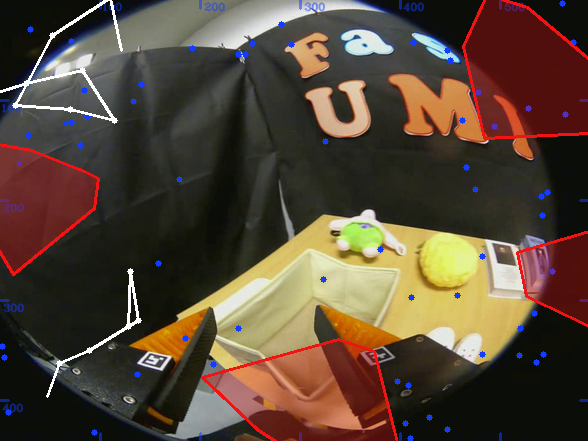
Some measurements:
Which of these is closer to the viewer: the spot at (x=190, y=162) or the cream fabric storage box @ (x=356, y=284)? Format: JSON {"value": "cream fabric storage box @ (x=356, y=284)"}
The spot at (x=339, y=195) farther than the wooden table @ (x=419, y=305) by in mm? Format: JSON {"value_mm": 639}
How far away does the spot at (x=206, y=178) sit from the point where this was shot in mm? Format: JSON {"value_mm": 830}
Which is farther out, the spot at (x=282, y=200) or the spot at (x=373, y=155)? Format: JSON {"value": "spot at (x=282, y=200)"}
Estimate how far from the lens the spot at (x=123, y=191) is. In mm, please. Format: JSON {"value_mm": 550}
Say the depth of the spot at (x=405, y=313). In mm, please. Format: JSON {"value_mm": 354}
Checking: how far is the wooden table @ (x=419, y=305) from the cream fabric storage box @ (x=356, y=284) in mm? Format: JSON {"value_mm": 214}
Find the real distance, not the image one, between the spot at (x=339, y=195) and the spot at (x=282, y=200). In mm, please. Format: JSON {"value_mm": 371}
